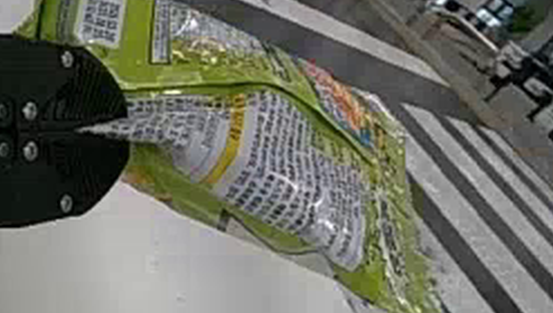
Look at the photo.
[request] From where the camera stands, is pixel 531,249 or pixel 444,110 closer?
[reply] pixel 531,249
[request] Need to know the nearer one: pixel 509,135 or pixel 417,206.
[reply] pixel 417,206
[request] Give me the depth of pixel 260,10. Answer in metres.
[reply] 3.80
